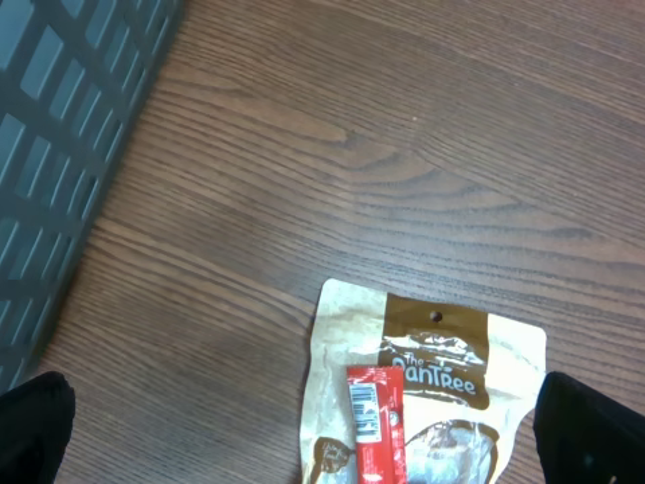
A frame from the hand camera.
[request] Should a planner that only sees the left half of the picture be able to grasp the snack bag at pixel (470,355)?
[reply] no
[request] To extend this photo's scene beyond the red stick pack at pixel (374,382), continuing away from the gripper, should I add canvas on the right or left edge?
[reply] right
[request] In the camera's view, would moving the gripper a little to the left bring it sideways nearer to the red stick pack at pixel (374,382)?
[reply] no
